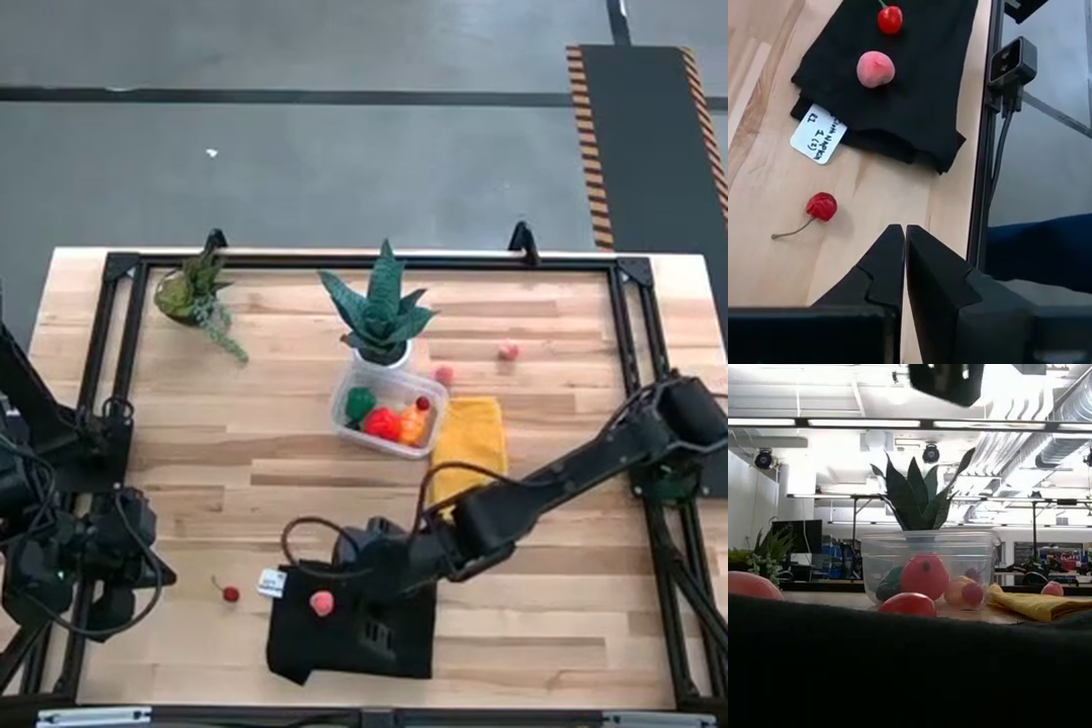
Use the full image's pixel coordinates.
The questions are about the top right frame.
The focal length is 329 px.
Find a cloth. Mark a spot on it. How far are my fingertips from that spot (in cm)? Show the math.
Where the fingertips would meet: pixel (910, 242), depth ≈ 11.0 cm
Cloth: pixel (903, 111), depth ≈ 30.1 cm
Forward = object depth - fingertip depth = 30.1 - 11.0 = 19.1 cm
Right of the fingertips ≈ 1.2 cm
Down from the fingertips ≈ -8.6 cm
Total distance = √(forward² + right² + down²) = √(19.1² + 1.2² + (-8.6)²) = 21.0 cm
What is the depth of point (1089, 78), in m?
2.176
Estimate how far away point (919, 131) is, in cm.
29.4
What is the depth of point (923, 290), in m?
0.080
